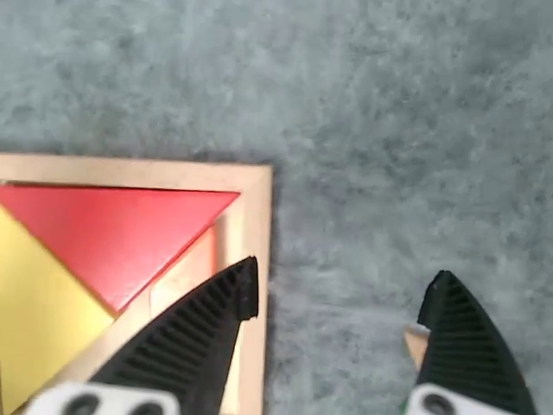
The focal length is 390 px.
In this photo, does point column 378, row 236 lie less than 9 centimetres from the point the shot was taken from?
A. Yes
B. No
B
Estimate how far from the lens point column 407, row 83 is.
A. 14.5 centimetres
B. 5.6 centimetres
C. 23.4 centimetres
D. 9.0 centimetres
A
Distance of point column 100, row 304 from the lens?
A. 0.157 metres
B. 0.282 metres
A
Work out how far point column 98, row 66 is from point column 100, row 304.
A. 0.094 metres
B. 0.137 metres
A
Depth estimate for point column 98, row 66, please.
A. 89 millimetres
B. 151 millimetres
B
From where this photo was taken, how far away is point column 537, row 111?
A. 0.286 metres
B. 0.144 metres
B
